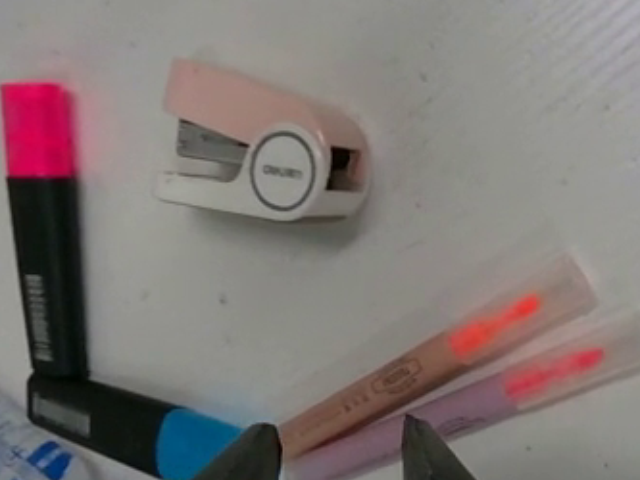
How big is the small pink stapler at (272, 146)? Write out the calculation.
Real size ≈ 5.8 cm
Edge pixels: (178, 130), (367, 163)
Apparent size = √((367 − 178)² + (163 − 130)²) = 192 px
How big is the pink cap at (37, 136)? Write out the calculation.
Real size ≈ 3.2 cm
Edge pixels: (35, 84), (39, 178)
Apparent size = √((39 − 35)² + (178 − 84)²) = 94 px
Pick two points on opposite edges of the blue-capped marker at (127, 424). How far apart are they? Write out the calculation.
Real size ≈ 2.5 cm
Edge pixels: (114, 459), (139, 395)
Apparent size = √((139 − 114)² + (459 − 395)²) = 69 px
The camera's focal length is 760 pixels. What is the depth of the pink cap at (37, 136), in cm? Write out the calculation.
Depth = focal length × real size / apparent size = 760 × 3.2 / 94 = 25.9 cm
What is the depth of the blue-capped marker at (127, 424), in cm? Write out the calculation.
Depth = focal length × real size / apparent size = 760 × 2.5 / 69 = 27.5 cm
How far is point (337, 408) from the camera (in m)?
0.227
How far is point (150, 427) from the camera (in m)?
0.256
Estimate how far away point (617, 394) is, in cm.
19.4
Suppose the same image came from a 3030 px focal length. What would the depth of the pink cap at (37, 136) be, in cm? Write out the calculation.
Depth = focal length × real size / apparent size = 3030 × 3.2 / 94 = 103.1 cm
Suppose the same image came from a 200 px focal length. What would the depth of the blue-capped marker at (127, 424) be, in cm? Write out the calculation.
Depth = focal length × real size / apparent size = 200 × 2.5 / 69 = 7.2 cm
